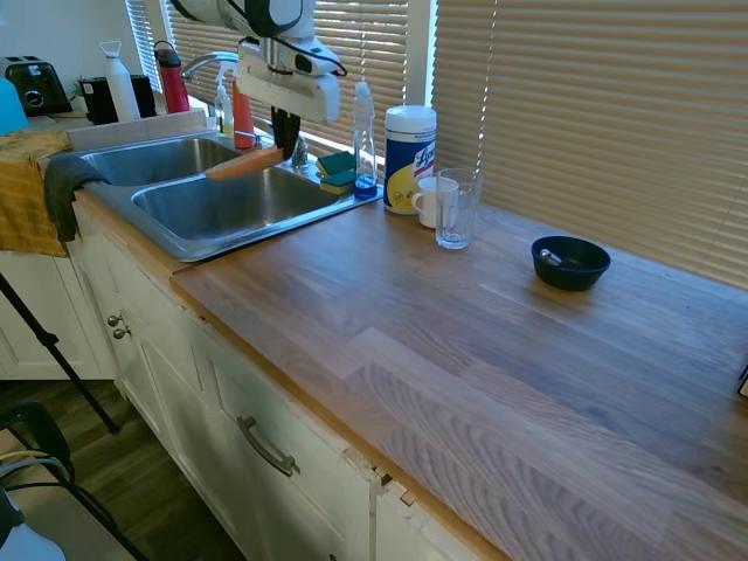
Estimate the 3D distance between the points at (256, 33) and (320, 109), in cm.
15.2
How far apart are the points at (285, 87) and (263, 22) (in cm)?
15.4
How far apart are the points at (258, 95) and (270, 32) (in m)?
0.180
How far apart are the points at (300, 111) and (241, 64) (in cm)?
13.5
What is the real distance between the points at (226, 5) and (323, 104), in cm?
19.2
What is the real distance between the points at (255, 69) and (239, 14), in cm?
18.0
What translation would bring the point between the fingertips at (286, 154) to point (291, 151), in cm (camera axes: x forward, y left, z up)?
-1.1, -1.1, 0.4
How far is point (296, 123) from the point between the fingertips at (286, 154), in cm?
7.1
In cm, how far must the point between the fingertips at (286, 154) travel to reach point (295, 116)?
8.8
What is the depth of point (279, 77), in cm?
75.8
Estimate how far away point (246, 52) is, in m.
0.765
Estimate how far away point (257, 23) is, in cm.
60.5
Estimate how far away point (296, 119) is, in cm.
80.0
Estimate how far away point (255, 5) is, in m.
0.586
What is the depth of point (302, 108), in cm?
76.2
